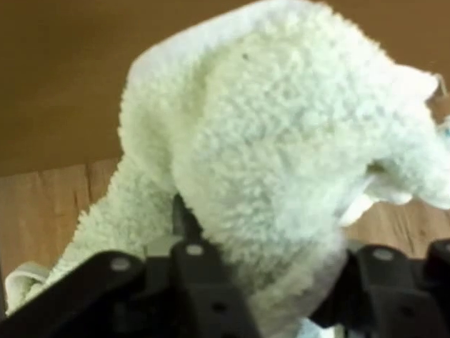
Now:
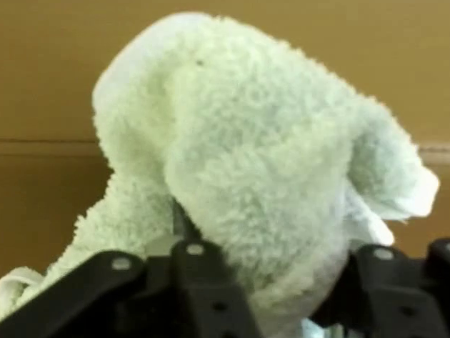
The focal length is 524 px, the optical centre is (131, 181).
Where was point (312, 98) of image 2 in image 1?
moved
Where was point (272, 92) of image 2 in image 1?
moved
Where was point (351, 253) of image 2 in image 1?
on the gripper
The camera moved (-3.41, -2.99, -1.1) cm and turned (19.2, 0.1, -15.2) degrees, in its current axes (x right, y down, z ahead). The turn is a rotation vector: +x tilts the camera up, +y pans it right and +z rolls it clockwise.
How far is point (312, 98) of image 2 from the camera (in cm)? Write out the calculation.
Same point in image 1: it moved, so can't triangulate
Estimated depth ~ 12.9 cm
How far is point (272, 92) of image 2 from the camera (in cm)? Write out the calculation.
Same point in image 1: it moved, so can't triangulate
Estimated depth ~ 12.8 cm
